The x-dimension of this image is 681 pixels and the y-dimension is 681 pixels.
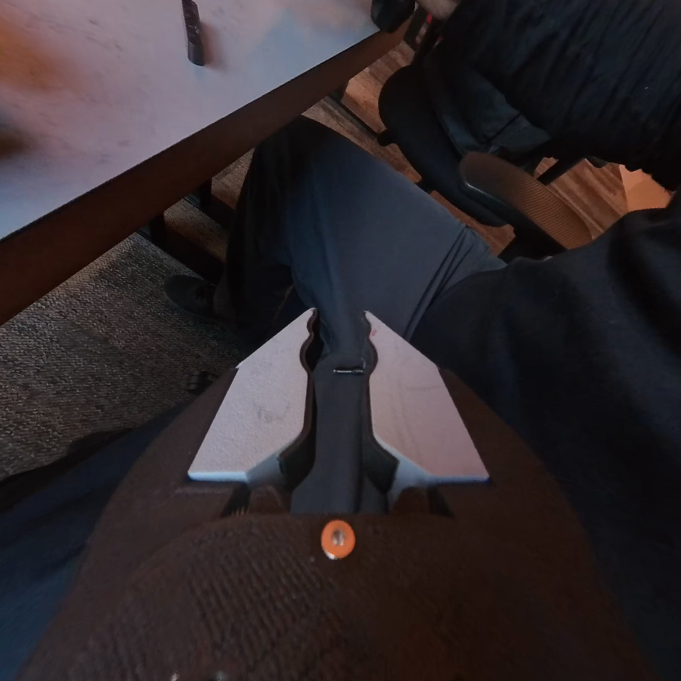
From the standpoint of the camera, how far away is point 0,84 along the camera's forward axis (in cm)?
10.2

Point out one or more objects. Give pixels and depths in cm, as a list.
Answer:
- office chair (516, 194): 35.0 cm

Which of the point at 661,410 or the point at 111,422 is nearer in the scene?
the point at 661,410

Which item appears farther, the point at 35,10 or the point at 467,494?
the point at 35,10

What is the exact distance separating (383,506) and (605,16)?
1.541ft

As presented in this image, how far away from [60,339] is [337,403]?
741 mm

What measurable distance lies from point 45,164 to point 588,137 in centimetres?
48.4

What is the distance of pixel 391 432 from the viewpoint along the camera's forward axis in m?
0.073

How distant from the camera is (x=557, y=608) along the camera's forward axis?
0.043 meters

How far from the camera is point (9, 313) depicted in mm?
101

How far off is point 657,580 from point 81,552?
270 millimetres

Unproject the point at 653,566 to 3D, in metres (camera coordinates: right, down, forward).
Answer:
(0.132, 0.095, 0.120)

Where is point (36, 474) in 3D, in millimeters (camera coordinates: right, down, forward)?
(-197, 87, 185)

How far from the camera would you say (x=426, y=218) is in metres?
0.334

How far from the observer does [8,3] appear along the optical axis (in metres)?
0.115

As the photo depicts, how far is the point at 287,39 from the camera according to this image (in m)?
0.193

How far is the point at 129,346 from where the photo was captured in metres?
0.682

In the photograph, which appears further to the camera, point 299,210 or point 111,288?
point 111,288
